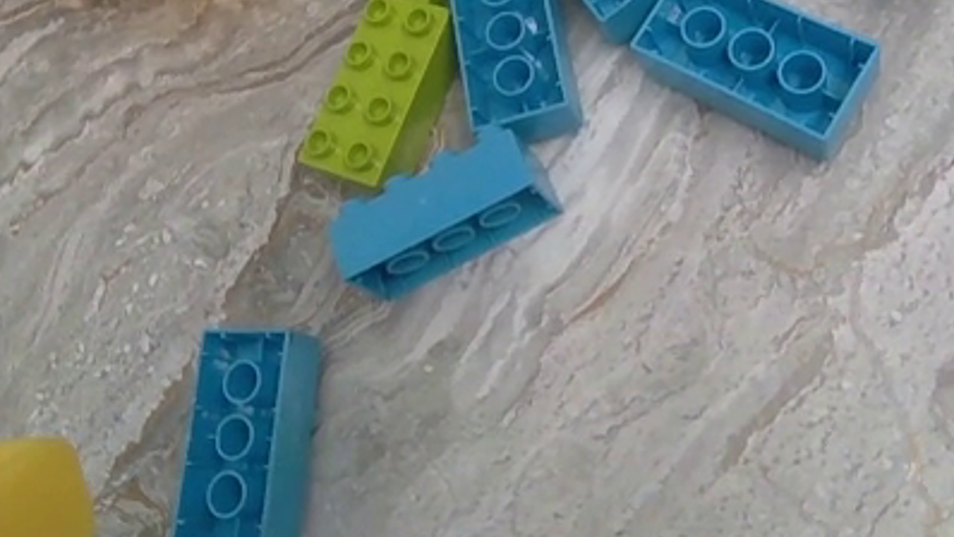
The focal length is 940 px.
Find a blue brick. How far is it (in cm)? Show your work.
Pixel: (245, 480)
Endpoints: (189, 433), (310, 451)
Apparent size = √((310 - 189)² + (451 - 433)²) = 122 px
Real size ≈ 3.6 cm
Distance = focal length × real size / apparent size = 940 × 3.6 / 122 = 27.7 cm
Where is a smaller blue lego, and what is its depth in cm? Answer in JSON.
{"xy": [511, 32], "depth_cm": 30.4}
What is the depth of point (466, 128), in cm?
31.3
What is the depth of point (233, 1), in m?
0.363
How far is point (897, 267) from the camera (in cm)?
25.7
